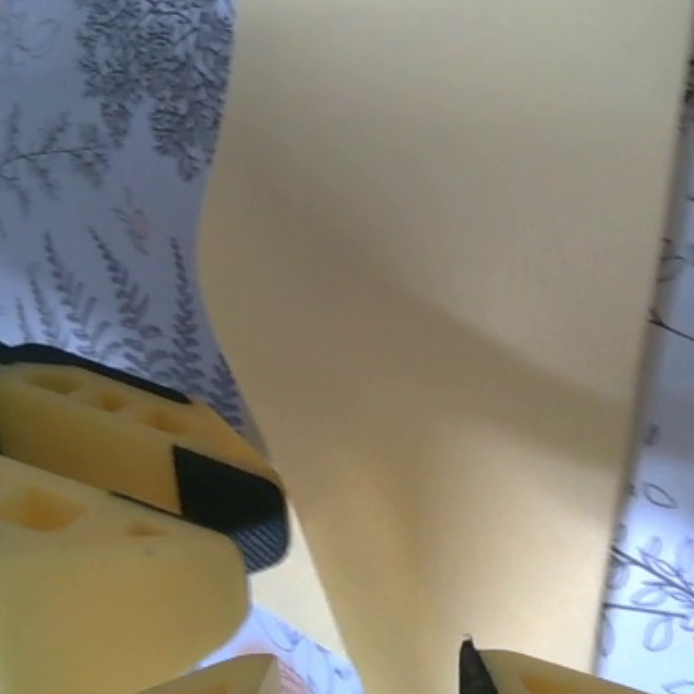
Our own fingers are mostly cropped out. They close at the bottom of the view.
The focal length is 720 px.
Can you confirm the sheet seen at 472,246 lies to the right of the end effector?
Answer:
yes
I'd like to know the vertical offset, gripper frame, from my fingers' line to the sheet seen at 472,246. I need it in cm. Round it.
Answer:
It's 4 cm up.
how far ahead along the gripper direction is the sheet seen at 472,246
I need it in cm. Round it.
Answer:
About 6 cm, forward only.
